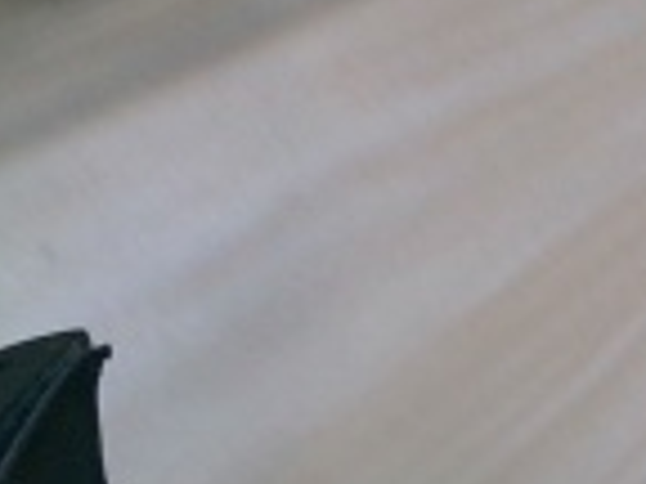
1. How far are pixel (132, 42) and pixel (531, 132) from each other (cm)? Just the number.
8.9
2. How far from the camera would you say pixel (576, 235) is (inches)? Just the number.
8.4
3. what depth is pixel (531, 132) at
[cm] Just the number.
22.2
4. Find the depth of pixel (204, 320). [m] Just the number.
0.179
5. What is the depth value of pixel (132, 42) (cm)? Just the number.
19.8
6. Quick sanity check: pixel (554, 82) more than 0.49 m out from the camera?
No.
